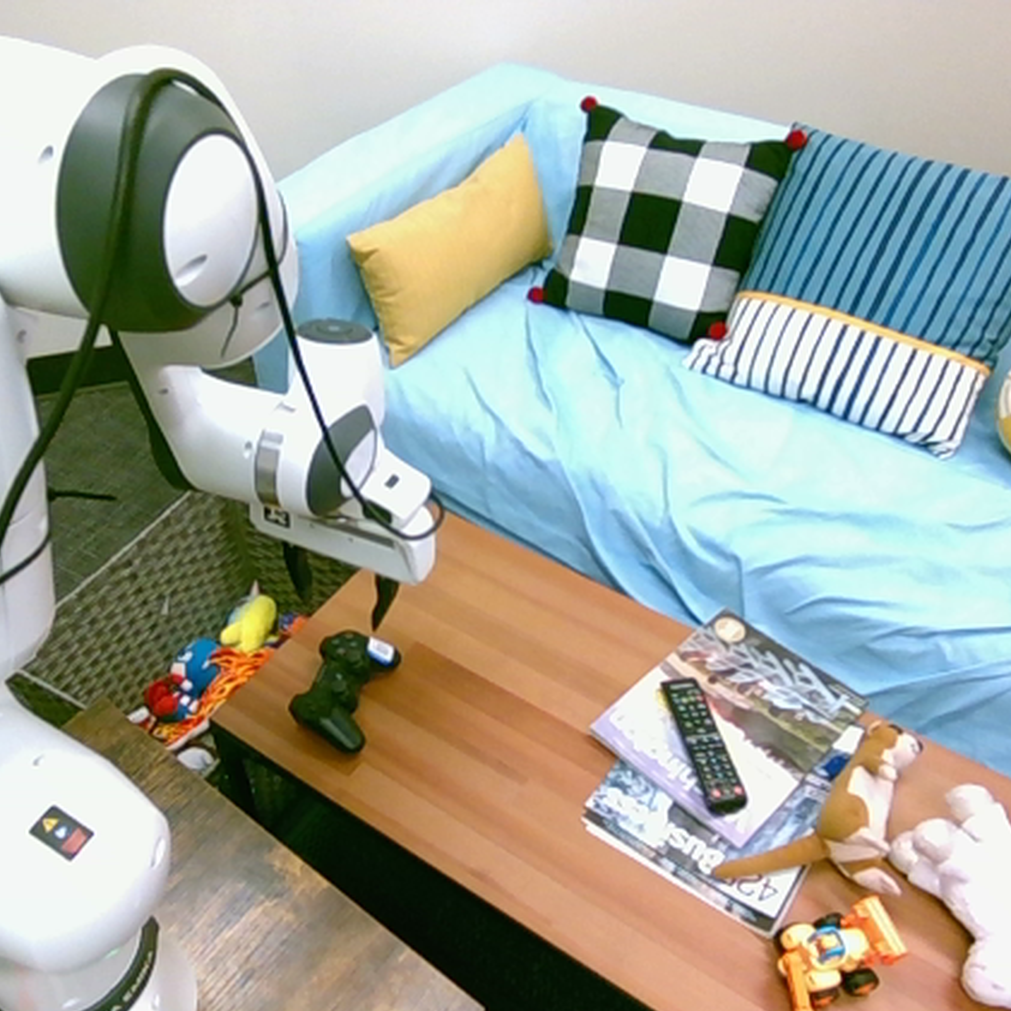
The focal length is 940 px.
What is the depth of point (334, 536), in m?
0.946
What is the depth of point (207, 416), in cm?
76.9
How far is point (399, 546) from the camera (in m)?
0.912
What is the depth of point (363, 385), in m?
0.805
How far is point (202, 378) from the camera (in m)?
0.772
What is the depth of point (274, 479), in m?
0.761
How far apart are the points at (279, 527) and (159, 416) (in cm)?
25.3
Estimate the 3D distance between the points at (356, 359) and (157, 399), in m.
0.172
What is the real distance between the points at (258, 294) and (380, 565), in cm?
42.2
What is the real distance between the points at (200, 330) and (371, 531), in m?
0.385
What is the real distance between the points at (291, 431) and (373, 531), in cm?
19.2
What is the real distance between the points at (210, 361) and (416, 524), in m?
0.338
